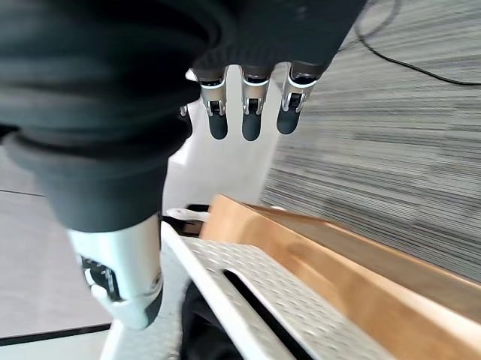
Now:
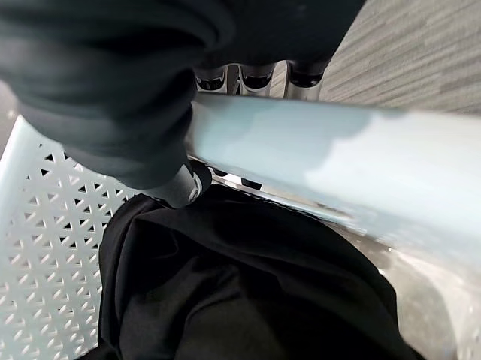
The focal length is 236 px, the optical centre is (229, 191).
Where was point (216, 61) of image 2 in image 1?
on the gripper
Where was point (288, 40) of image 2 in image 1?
on the gripper
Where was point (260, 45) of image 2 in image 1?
on the gripper
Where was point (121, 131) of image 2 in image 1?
on the gripper
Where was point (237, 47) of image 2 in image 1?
on the gripper
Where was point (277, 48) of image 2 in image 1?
on the gripper
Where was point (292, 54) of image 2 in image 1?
on the gripper
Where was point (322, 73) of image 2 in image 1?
on the gripper
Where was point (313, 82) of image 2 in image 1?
on the gripper
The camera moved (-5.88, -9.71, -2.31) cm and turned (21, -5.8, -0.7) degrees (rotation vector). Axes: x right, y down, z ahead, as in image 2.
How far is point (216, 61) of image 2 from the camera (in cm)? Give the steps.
In image 1: it moves with the camera, so can't triangulate
Estimated depth: about 7.9 cm
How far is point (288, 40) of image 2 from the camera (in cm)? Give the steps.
In image 1: it moves with the camera, so can't triangulate
Estimated depth: about 6.7 cm
